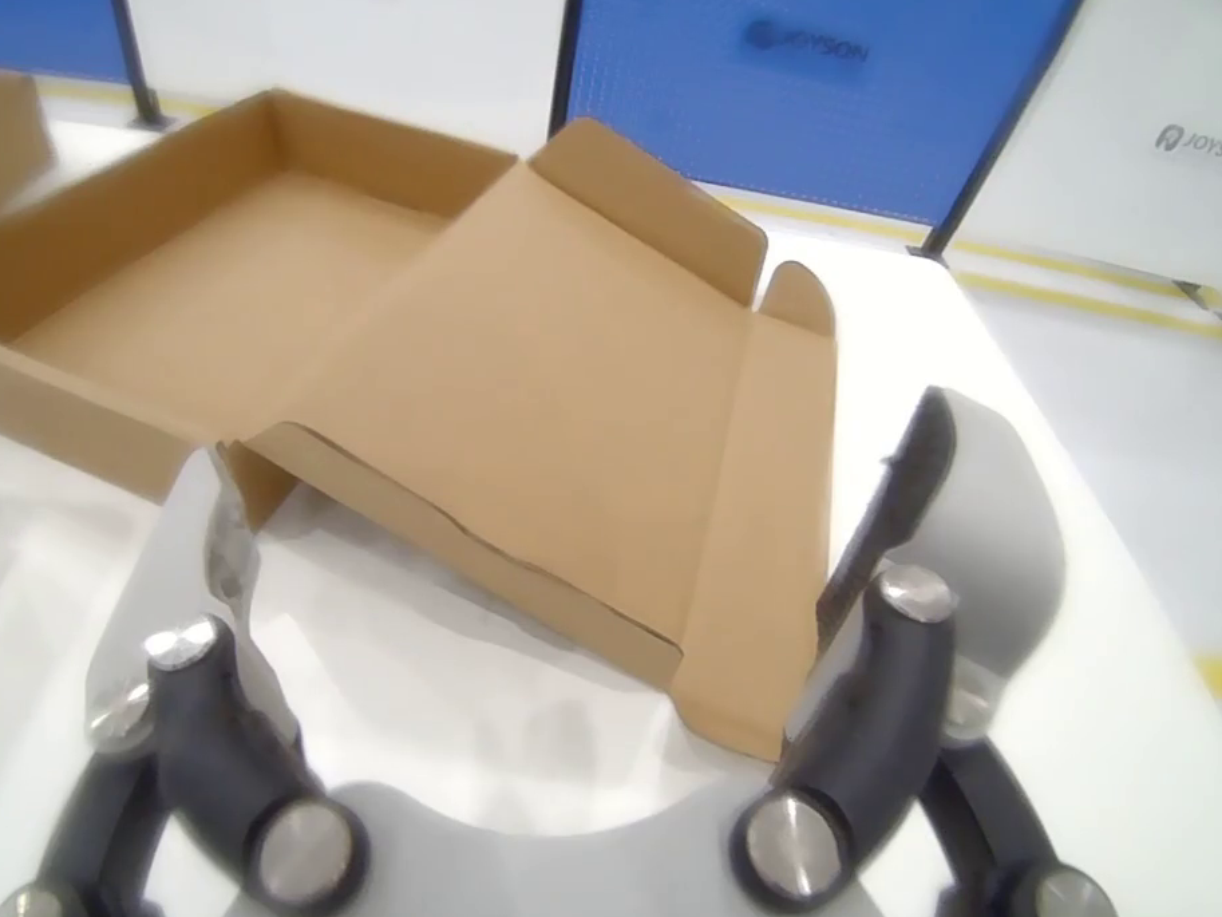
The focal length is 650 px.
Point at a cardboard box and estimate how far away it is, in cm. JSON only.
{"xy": [549, 384], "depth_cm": 33.1}
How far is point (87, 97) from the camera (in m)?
2.30
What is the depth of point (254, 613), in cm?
27.5
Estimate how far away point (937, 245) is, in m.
2.47
